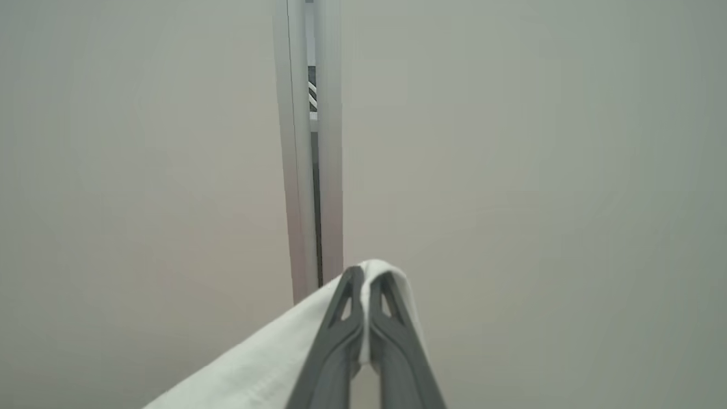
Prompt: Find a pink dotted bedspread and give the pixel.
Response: This photo doesn't show any pink dotted bedspread.

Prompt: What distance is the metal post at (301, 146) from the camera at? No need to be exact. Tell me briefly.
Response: Looks like 447 mm.

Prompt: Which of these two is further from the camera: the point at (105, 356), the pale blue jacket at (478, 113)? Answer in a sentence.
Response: The camera can't see the pale blue jacket from here.

